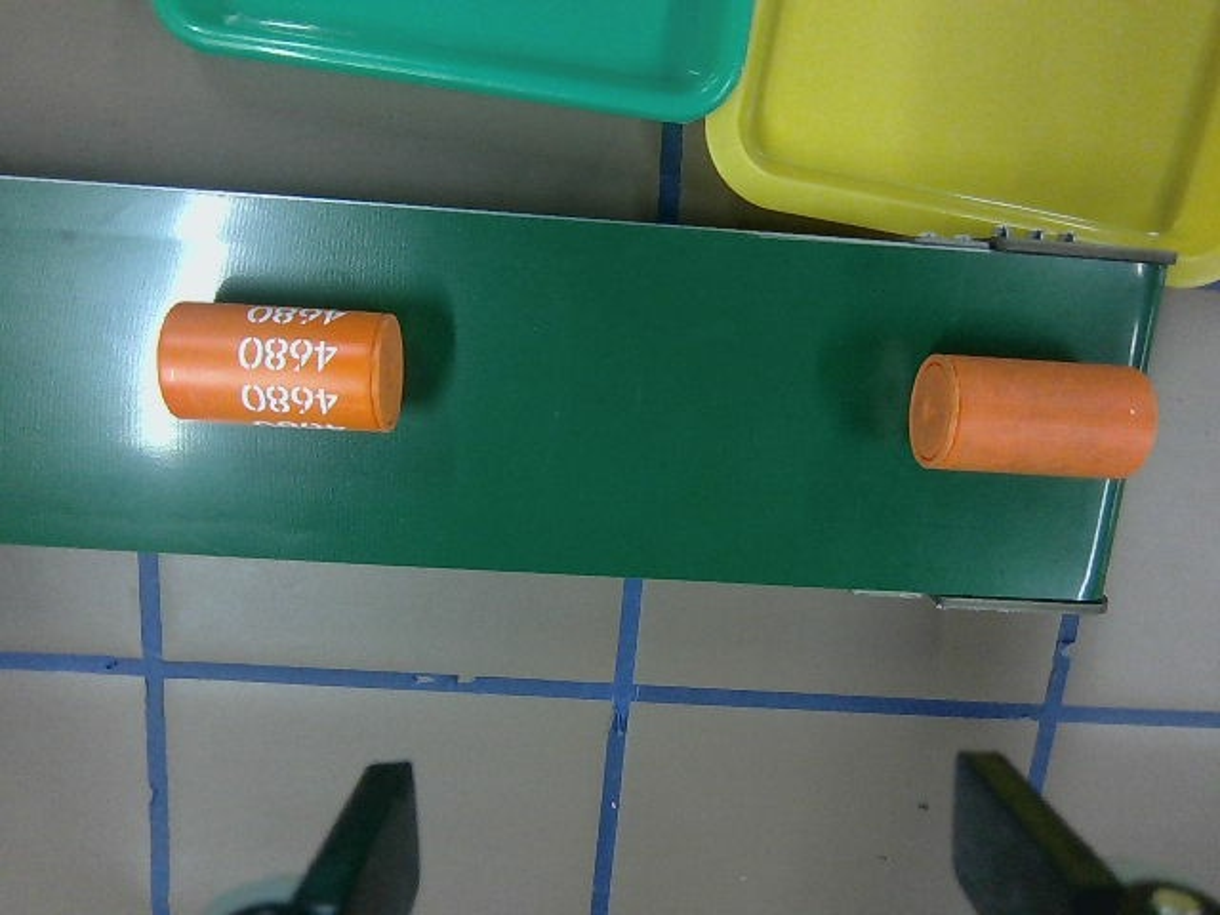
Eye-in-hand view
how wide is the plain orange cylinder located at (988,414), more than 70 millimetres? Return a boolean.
False
